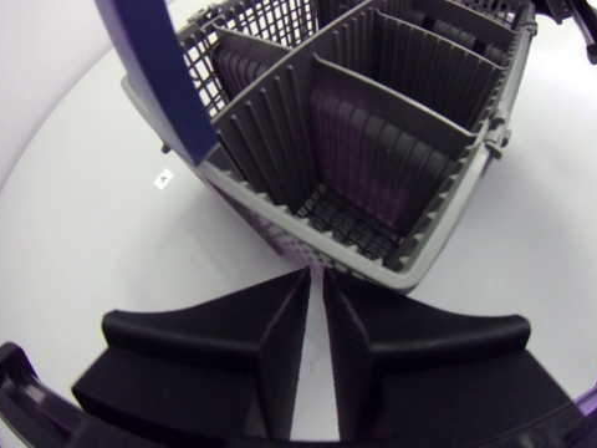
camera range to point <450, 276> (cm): 16
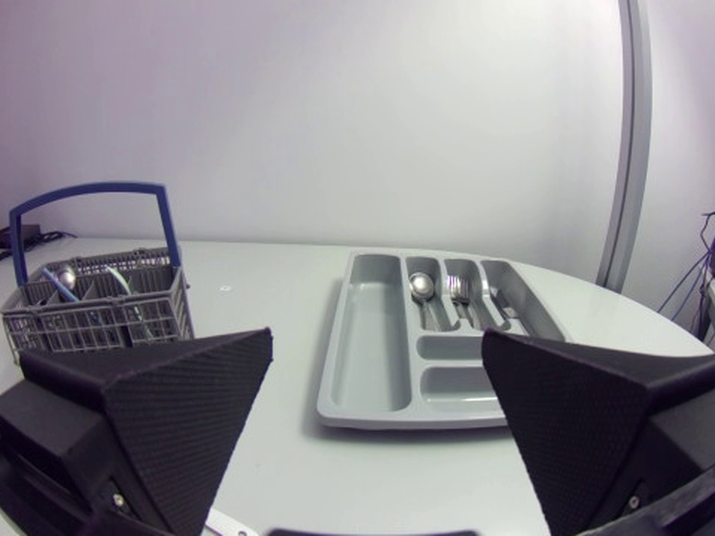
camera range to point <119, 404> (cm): 4
